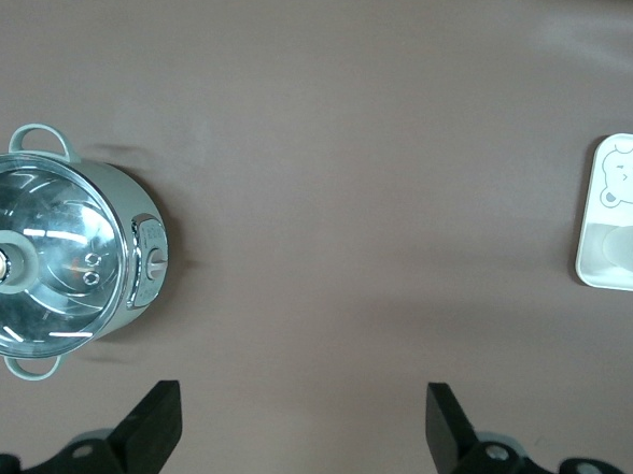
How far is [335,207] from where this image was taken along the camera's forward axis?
0.608 m

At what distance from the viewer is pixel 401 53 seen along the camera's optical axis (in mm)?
588

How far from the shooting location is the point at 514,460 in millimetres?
98

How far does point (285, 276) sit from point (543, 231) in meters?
0.383

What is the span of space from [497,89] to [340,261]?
33.2 cm

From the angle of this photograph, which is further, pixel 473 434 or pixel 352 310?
pixel 352 310

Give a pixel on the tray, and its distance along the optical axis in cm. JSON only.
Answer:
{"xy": [628, 215], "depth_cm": 59.0}

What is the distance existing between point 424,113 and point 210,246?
36.5cm

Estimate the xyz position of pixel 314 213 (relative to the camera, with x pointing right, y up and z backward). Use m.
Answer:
(-0.002, 0.034, -0.609)

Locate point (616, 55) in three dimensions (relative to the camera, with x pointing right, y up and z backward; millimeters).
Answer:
(422, 256, -576)

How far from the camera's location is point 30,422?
0.650 m

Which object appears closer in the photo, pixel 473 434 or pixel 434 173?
pixel 473 434

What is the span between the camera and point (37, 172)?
0.499m

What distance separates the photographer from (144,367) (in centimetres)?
63.7

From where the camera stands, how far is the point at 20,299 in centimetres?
54.4

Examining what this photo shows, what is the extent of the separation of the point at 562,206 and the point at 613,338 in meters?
0.216

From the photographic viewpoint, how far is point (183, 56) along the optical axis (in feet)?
1.966
